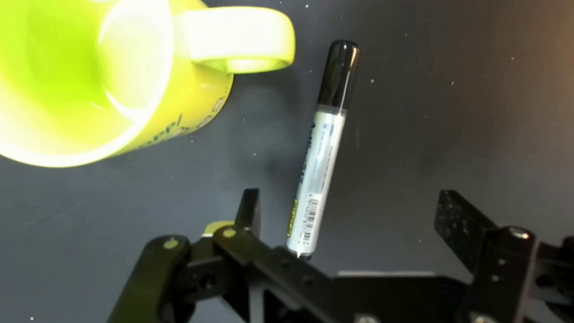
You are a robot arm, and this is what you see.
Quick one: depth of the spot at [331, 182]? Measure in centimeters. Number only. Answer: 20.7
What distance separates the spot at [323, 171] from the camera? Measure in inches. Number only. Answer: 7.4
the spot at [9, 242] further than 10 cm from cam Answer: yes
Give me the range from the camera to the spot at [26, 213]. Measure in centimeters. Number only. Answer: 22.0
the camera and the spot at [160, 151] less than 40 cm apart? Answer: yes
